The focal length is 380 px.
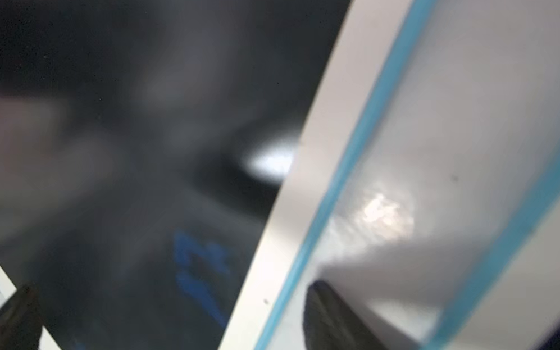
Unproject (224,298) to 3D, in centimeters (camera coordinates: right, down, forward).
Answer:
(-1.8, 3.4, 12.0)

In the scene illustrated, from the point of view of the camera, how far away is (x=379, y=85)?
7.8 cm

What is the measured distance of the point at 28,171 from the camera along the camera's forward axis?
15.5 centimetres

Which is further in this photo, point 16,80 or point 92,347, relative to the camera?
point 92,347

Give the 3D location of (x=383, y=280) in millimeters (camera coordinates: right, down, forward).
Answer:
(20, 20, 97)

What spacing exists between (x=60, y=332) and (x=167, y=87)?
17.3cm

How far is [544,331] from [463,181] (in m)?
0.027

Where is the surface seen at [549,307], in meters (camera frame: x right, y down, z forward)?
(0.043, 0.019, 0.084)

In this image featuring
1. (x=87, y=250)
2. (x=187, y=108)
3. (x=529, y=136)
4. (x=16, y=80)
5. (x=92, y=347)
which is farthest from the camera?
(x=92, y=347)

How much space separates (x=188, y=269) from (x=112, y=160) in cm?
4.2

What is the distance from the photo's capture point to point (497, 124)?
0.245ft

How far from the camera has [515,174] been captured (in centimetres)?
7.7

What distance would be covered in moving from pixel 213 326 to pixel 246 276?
2.7 cm

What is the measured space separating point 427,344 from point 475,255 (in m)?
0.023

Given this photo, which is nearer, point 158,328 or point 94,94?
point 94,94

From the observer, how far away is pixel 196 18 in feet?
0.274

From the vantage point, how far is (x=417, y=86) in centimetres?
7.7

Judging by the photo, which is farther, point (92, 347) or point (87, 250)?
point (92, 347)

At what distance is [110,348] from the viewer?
173 mm

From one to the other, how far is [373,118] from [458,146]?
14mm

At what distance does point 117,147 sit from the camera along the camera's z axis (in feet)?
0.384

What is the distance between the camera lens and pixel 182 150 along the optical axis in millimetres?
104

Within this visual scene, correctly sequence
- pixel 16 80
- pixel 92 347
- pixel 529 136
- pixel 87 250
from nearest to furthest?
pixel 529 136, pixel 16 80, pixel 87 250, pixel 92 347
